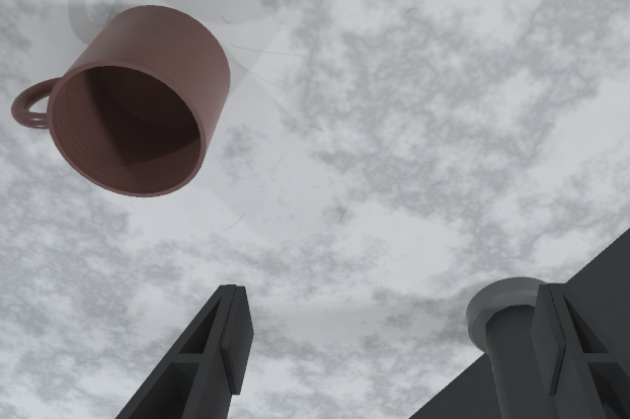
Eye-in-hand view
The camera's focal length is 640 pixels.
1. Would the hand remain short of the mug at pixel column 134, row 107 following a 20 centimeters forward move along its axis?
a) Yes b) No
a
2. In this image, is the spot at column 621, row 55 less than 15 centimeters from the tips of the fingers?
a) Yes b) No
b
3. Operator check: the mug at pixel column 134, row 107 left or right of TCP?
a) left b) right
a
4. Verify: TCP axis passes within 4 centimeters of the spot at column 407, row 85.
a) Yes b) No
b
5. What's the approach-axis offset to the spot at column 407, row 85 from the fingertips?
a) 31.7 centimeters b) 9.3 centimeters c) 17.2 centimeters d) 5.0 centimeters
a
